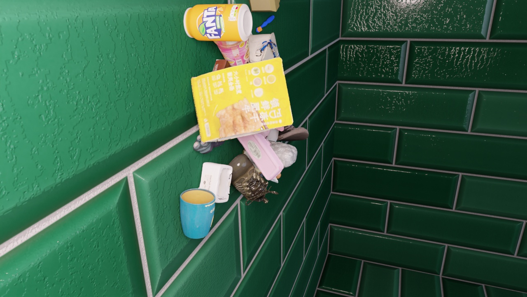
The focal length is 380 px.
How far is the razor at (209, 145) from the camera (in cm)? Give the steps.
Opposite edges: (197, 136), (223, 143)
True span across the view ≈ 7.2 cm
Span in pixels = √((223 − 197)² + (143 − 136)²) = 27 px
Depth = focal length × true span ÷ span in pixels = 380 × 7.2 ÷ 27 = 101.3 cm
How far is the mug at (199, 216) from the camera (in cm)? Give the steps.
Opposite edges: (197, 188), (197, 239)
True span across the view ≈ 12.6 cm
Span in pixels = 239 − 188 = 51 px
Depth = focal length × true span ÷ span in pixels = 380 × 12.6 ÷ 51 = 93.9 cm
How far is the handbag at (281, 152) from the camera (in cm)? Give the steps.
Opposite edges: (243, 151), (278, 181)
True span across the view ≈ 15.8 cm
Span in pixels = √((278 − 243)² + (181 − 151)²) = 46 px
Depth = focal length × true span ÷ span in pixels = 380 × 15.8 ÷ 46 = 130.5 cm
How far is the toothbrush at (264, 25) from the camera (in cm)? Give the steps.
Opposite edges: (256, 31), (274, 15)
True span across the view ≈ 8.5 cm
Span in pixels = √((274 − 256)² + (31 − 15)²) = 24 px
Depth = focal length × true span ÷ span in pixels = 380 × 8.5 ÷ 24 = 134.6 cm
